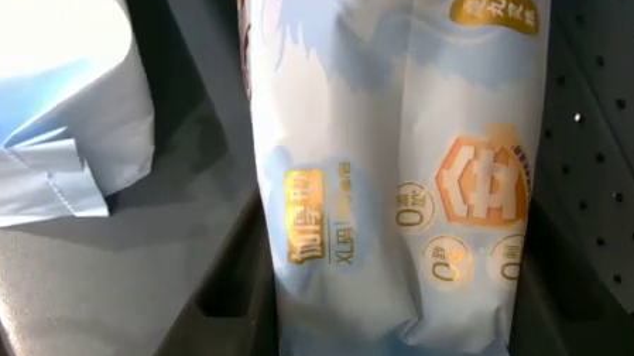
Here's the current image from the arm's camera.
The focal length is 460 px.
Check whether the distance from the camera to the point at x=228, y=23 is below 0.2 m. No
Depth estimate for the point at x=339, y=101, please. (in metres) 0.086 m
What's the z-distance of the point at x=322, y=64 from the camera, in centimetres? 8.6 cm
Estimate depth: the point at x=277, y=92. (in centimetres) 8.9 cm
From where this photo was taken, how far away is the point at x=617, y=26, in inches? 8.9 in
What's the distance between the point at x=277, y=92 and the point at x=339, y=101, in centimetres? 1.2 cm
